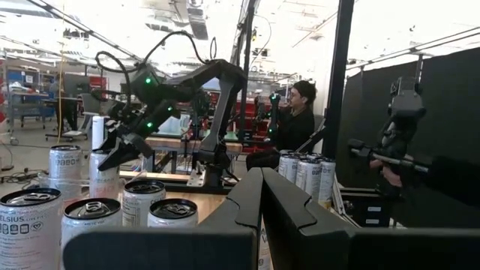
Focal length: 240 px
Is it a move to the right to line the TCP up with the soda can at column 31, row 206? no
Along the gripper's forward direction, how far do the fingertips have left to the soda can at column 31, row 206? approximately 0.125 m
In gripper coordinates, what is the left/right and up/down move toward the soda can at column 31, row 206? left: 0.242 m / down: 0.107 m
